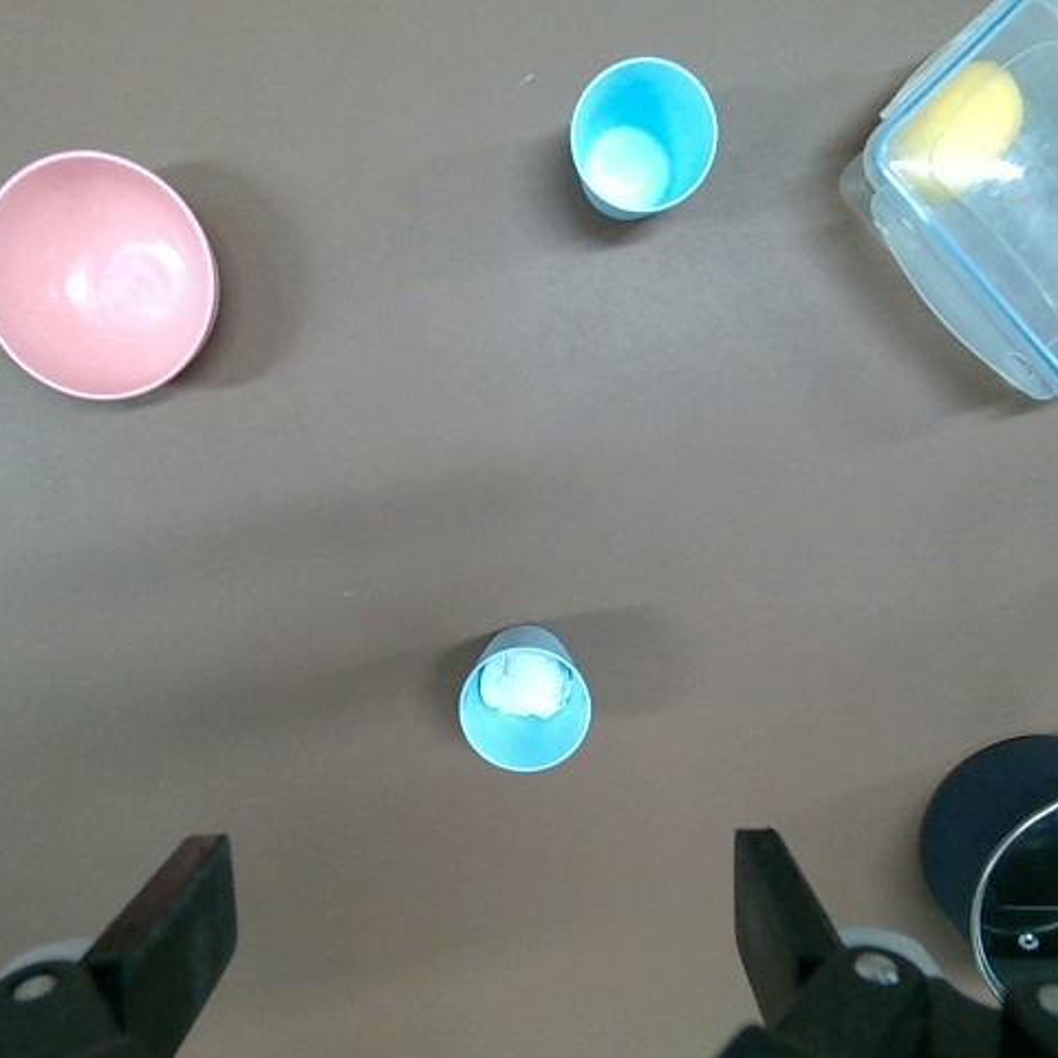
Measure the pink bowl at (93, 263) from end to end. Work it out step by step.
True size ≈ 13.6 cm
Endpoints: (13, 357), (175, 194)
Apparent size = √((175 - 13)² + (357 - 194)²) = 230 px
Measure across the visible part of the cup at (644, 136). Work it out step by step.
True size ≈ 8.2 cm
Endpoints: (618, 65), (670, 206)
Apparent size = √((670 - 618)² + (206 - 65)²) = 150 px
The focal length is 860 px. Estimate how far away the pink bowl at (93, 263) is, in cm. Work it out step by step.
Distance = focal length × true size / apparent size = 860 × 13.6 / 230 = 50.9 cm
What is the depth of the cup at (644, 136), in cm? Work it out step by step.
Distance = focal length × true size / apparent size = 860 × 8.2 / 150 = 47.0 cm
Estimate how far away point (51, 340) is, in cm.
51.4
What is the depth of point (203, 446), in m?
0.547
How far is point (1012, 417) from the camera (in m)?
0.547
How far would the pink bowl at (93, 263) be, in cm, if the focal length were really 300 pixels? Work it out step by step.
Distance = focal length × true size / apparent size = 300 × 13.6 / 230 = 17.7 cm
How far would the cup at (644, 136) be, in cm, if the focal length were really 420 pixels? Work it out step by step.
Distance = focal length × true size / apparent size = 420 × 8.2 / 150 = 23.0 cm
